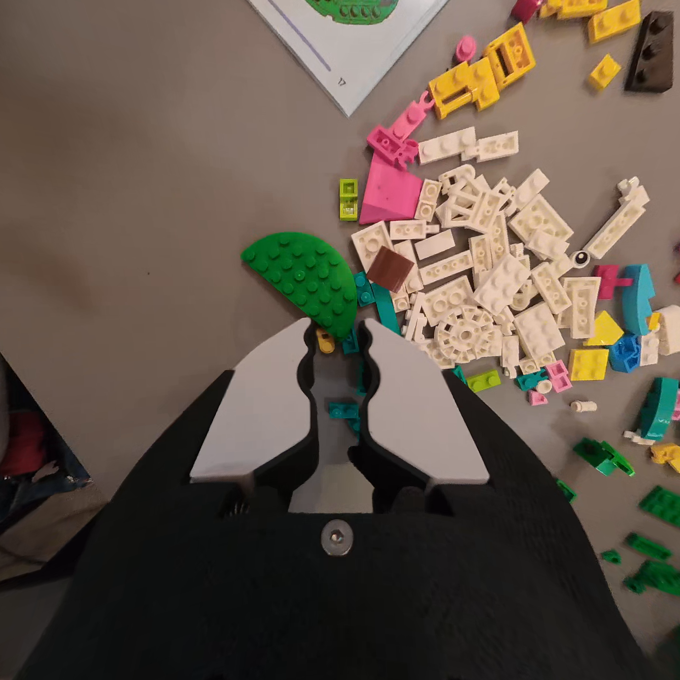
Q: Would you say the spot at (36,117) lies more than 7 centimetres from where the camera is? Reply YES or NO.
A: YES
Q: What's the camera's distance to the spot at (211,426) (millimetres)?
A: ~75 millimetres
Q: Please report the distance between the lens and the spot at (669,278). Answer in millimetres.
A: ~134 millimetres
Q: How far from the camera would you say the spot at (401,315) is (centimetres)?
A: ~14.5 centimetres
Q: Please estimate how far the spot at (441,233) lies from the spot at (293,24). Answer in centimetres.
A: ~10.3 centimetres
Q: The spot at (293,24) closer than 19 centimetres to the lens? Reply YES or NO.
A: YES
